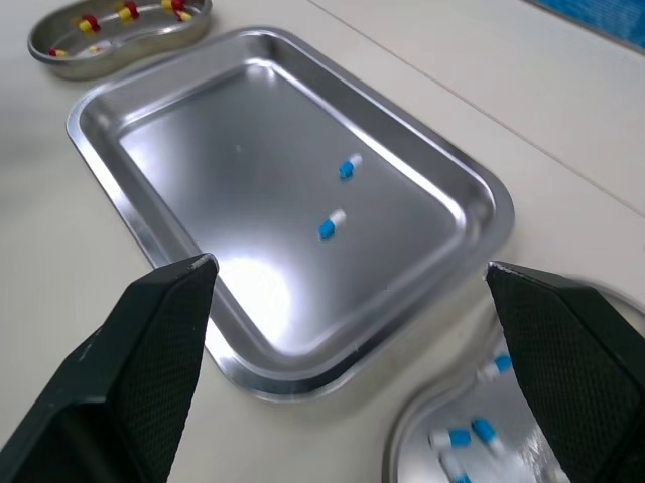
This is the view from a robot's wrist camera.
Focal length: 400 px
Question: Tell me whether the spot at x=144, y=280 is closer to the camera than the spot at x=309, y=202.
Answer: yes

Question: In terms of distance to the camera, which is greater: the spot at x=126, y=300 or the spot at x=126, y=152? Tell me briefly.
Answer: The spot at x=126, y=152 sits farther back.

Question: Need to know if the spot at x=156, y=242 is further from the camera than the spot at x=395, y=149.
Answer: no

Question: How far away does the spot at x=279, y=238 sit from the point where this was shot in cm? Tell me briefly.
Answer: Somewhere near 26.7 centimetres.

